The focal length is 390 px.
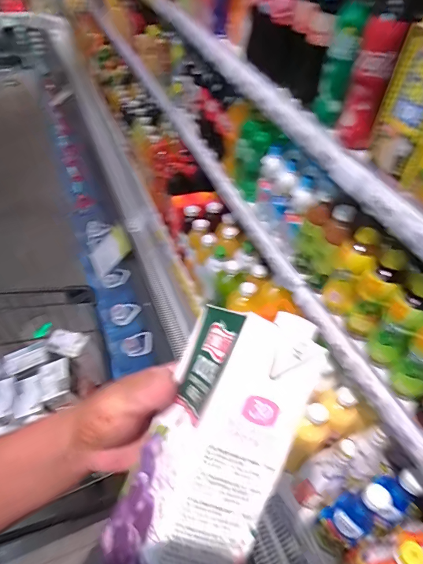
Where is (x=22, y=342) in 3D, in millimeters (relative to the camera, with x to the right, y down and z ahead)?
(-465, 150, 949)

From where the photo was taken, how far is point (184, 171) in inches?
52.91

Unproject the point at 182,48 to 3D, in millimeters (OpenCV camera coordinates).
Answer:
(-88, -704, 1165)

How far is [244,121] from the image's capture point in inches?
37.77

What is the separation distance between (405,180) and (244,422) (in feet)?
1.55

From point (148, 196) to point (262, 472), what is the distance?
4.833 feet

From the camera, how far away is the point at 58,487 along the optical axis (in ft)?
1.08

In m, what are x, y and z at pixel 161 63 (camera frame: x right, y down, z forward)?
(-0.165, -0.721, 1.273)

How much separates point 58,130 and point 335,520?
2.15 meters

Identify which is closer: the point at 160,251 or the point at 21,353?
the point at 21,353

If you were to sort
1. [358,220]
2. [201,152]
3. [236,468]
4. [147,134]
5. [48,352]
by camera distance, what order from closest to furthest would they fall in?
[236,468], [358,220], [48,352], [201,152], [147,134]

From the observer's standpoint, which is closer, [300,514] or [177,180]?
[300,514]

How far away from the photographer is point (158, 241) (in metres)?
1.50

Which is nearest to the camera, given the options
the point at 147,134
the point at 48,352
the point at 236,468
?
the point at 236,468

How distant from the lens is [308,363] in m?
0.24

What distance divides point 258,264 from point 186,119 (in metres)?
0.58

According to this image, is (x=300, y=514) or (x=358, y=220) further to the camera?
(x=300, y=514)

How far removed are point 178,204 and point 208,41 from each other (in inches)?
20.56

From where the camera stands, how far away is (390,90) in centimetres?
53.0

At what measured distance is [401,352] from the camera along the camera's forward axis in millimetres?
653

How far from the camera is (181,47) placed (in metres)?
1.17

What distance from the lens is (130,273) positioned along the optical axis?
1.52 m

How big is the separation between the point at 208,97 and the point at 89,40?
113.9cm
